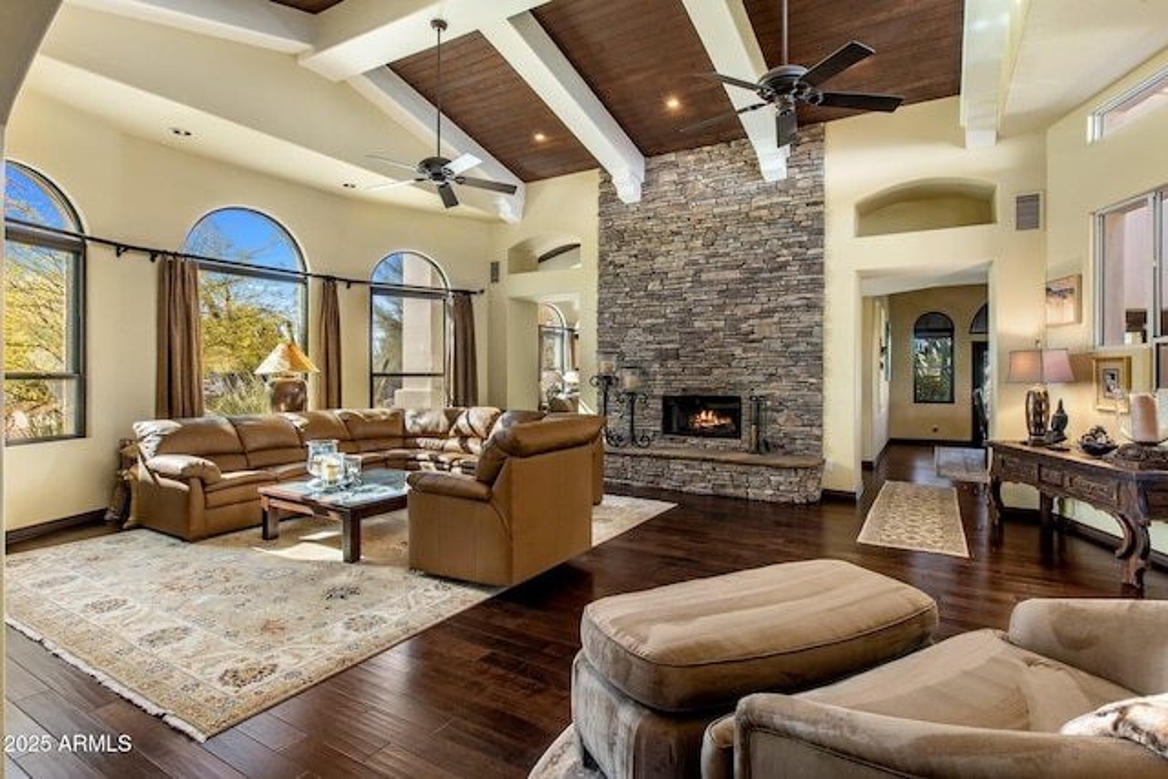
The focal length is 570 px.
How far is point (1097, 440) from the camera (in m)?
4.172
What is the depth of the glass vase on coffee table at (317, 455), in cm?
469.9
